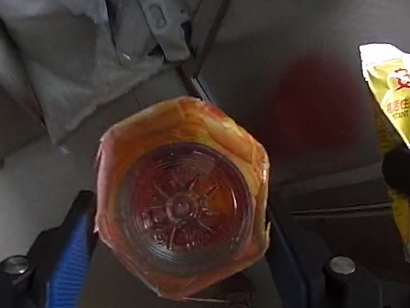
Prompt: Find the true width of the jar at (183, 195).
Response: 4.7 cm

